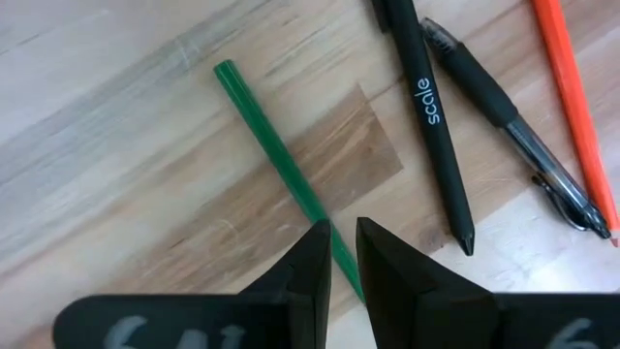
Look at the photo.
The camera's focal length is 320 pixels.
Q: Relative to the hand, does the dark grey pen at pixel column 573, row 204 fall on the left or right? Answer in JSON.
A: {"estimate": "right"}
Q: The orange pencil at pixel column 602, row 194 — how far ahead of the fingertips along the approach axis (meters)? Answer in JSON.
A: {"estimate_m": 0.045}
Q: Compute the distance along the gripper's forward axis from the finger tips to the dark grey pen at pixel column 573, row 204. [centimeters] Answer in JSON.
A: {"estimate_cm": 3.8}
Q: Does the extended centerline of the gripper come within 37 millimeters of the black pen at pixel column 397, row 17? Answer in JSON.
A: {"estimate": false}
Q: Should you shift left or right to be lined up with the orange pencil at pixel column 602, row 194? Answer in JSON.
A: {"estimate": "right"}
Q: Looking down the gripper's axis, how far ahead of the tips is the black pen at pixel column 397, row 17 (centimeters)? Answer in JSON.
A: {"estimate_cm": 3.2}
